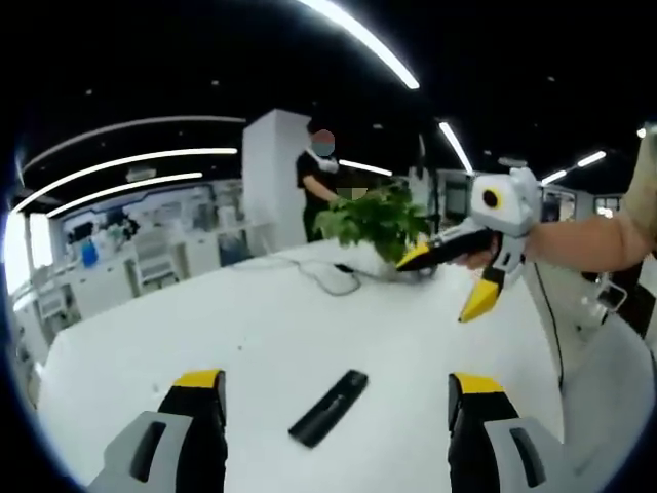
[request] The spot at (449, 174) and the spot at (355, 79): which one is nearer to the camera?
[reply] The spot at (355, 79)
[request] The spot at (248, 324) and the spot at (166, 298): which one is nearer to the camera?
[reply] The spot at (248, 324)
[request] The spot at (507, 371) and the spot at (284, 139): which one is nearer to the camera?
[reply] The spot at (507, 371)
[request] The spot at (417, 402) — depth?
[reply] 25.8 centimetres
